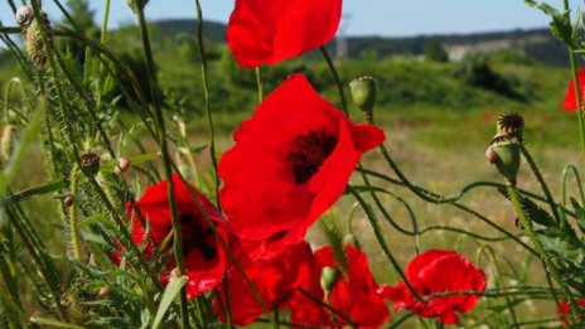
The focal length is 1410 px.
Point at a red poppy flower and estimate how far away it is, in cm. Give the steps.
Pixel: (290, 163)
Edges: (238, 235), (332, 105)
Apparent size = sqrt((332 - 238)^2 + (235 - 105)^2) = 160 px
Physical size: about 5.5 cm
Distance = focal length * physical size / apparent size = 1410 * 5.5 / 160 = 48.5 cm
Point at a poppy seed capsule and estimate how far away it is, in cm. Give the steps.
Pixel: (507, 156)
Edges: (502, 135), (512, 184)
Apparent size = sqrt((512 - 502)^2 + (184 - 135)^2) = 50 px
Physical size: about 1.6 cm
Distance = focal length * physical size / apparent size = 1410 * 1.6 / 50 = 45.1 cm
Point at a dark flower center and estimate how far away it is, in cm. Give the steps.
Pixel: (309, 154)
Edges: (293, 175), (327, 132)
Apparent size = sqrt((327 - 293)^2 + (175 - 132)^2) = 55 px
Physical size: about 2.0 cm
Distance = focal length * physical size / apparent size = 1410 * 2.0 / 55 = 51.3 cm
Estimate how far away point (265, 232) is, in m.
0.47
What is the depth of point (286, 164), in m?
0.50
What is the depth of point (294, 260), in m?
0.57
